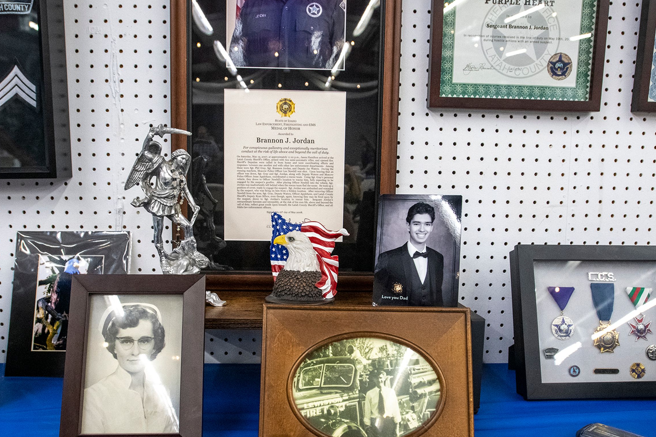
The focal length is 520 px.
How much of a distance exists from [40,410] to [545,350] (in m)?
1.10

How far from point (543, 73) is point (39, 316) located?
1347 mm

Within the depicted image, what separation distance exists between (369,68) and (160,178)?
1.81 feet

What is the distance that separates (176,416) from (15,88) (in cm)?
85

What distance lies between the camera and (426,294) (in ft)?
3.68

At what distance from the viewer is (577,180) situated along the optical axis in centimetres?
136

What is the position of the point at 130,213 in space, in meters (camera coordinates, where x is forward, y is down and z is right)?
(1.28, -0.01, -0.49)

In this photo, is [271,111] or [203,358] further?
[271,111]

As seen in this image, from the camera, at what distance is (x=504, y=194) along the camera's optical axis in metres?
1.35

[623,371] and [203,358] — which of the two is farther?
[623,371]

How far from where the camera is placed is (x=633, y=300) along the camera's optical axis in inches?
48.3

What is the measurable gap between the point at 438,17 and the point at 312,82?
13.0 inches

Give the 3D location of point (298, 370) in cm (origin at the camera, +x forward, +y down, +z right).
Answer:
(87, 26, -5)

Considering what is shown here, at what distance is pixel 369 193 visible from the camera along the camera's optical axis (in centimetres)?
127

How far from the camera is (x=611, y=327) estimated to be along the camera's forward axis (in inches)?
47.1

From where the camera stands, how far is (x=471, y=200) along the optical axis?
52.8 inches

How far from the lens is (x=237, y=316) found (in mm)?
1035

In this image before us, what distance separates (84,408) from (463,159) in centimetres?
101

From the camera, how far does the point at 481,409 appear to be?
1085mm

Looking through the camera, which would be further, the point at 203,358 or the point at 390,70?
the point at 390,70

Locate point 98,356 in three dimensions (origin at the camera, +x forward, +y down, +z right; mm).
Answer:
(901, 249, -412)
